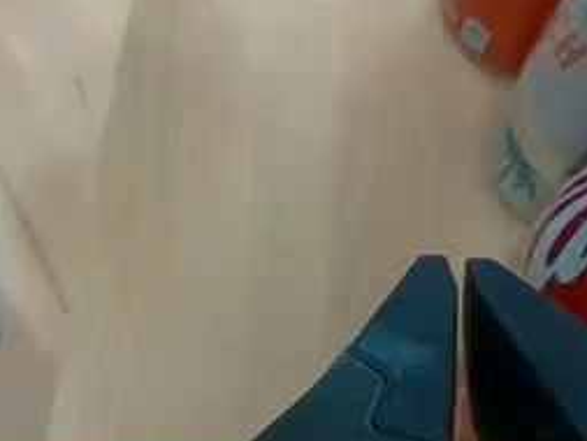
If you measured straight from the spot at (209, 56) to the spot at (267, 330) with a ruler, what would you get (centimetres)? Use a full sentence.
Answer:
The distance separating the spot at (209, 56) and the spot at (267, 330) is roughly 10.1 cm.
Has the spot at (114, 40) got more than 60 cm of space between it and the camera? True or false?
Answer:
False.
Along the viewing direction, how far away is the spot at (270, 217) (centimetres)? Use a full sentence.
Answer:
The distance between the camera and the spot at (270, 217) comes out to 24.9 cm.
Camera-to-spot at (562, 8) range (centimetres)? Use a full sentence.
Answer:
The spot at (562, 8) has a depth from the camera of 17.9 cm.
